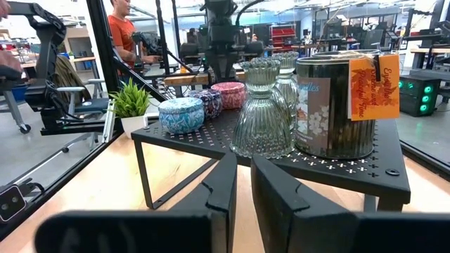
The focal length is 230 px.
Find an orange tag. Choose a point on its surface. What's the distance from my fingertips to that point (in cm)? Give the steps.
Where the fingertips would meet: at (246, 166), depth: about 10.9 cm
Orange tag: at (373, 88), depth: about 18.0 cm
Ahead = object depth - fingertip depth = 18.0 - 10.9 = 7.1 cm
Right of the fingertips: about 10.8 cm
Down from the fingertips: about -5.0 cm
Straight-line distance = sqrt(ahead^2 + right^2 + down^2) = sqrt(7.1^2 + 10.8^2 + (-5.0)^2) = 13.9 cm
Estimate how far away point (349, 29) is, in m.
3.353
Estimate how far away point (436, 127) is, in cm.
282.0
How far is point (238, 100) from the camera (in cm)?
39.9
